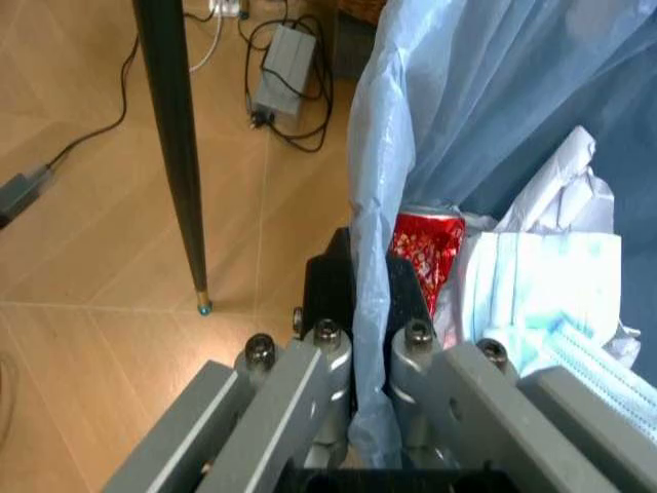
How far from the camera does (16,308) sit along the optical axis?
2.471ft

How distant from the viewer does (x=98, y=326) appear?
0.761 meters

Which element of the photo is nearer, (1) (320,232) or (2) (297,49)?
(1) (320,232)

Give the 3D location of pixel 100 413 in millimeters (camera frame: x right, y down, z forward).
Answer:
(-494, 269, 708)

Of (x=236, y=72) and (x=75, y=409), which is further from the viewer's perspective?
(x=236, y=72)

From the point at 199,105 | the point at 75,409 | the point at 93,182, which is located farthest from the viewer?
the point at 199,105

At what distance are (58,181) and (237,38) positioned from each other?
600mm

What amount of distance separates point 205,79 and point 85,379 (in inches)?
26.99

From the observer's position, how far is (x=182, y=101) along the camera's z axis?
0.387 m

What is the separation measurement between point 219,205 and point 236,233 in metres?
0.078

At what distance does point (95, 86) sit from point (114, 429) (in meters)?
0.723

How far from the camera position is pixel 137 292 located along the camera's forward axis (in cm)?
79.6

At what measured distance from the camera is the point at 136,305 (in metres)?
0.785

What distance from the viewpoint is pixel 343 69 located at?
41.58 inches

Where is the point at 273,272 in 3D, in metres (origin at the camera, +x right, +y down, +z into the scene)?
(-0.142, 0.050, 0.856)

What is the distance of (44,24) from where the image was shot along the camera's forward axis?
1000 mm

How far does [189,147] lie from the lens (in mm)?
437

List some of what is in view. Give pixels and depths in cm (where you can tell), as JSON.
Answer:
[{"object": "blue liner", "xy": [482, 93]}, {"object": "black table leg", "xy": [176, 155], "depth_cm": 43.5}, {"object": "red wrapper", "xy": [426, 252]}]
